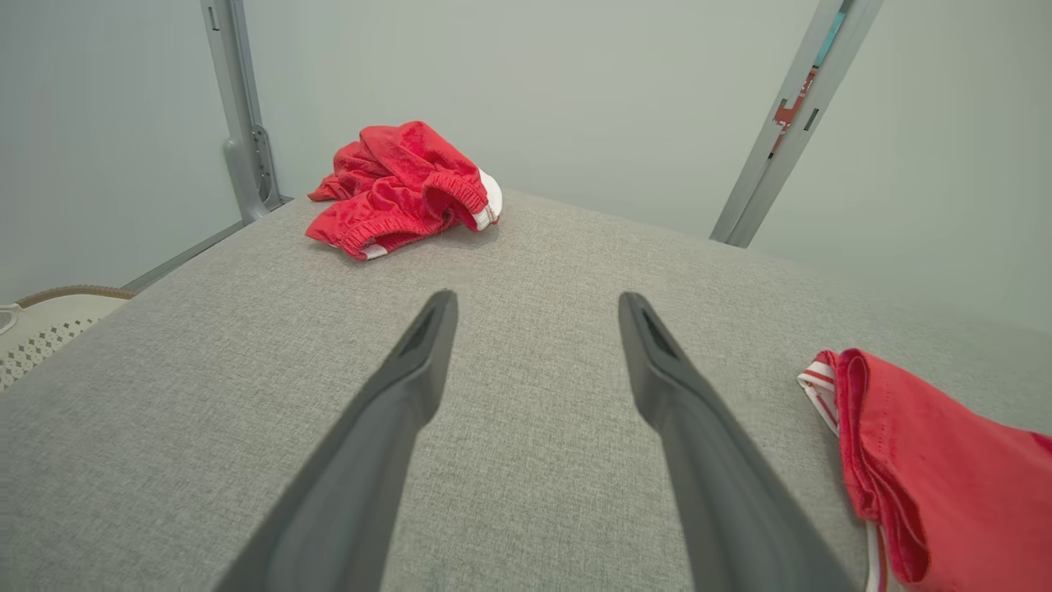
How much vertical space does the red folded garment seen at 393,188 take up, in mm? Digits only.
62
